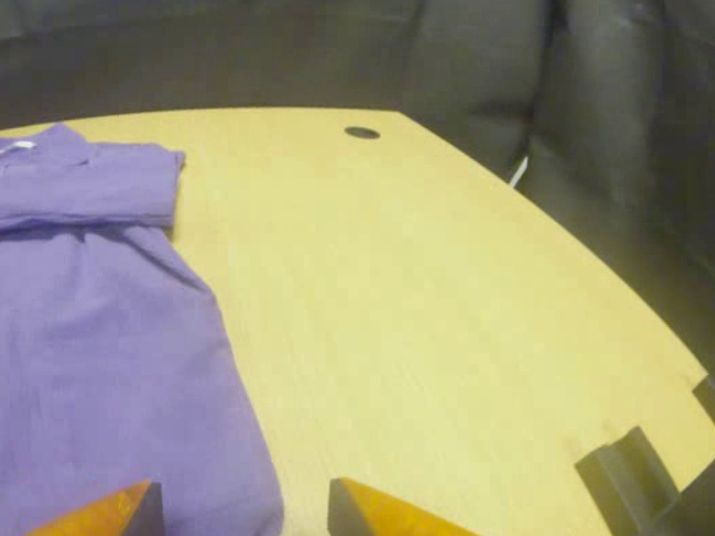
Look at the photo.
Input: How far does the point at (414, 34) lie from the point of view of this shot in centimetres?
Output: 70.3 cm.
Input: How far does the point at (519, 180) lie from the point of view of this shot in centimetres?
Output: 84.3 cm.
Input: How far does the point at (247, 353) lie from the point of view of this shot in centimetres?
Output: 25.8 cm.
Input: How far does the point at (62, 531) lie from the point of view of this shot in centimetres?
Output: 7.9 cm.
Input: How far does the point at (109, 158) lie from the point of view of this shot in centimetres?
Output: 41.8 cm.
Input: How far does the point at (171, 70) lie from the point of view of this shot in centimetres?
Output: 59.6 cm.
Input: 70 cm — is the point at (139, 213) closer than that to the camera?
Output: Yes.
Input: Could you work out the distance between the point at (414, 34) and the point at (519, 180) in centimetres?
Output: 38.0 cm.
